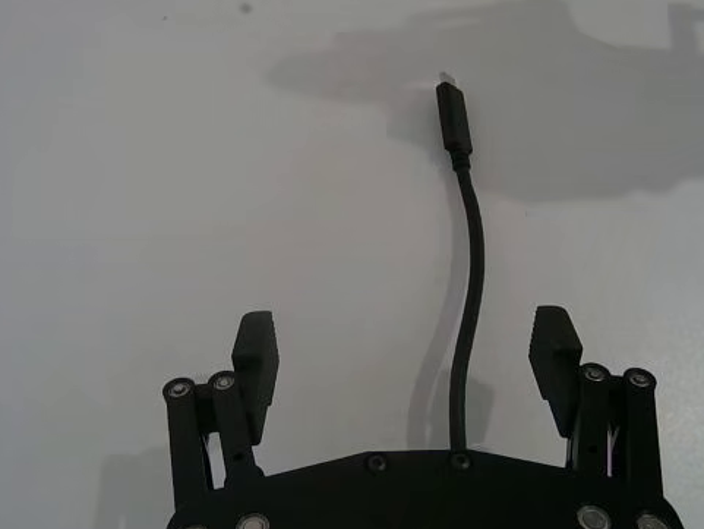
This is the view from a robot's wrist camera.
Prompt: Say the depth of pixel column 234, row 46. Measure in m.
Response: 0.285 m, roughly.

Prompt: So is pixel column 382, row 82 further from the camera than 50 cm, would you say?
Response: No.

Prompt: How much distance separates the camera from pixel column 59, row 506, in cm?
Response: 20.2 cm or so.

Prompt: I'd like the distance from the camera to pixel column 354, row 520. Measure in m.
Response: About 0.102 m from the camera.

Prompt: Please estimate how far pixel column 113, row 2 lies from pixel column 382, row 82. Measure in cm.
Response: Straight line: 15.3 cm.

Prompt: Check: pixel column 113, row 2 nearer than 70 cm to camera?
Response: Yes.

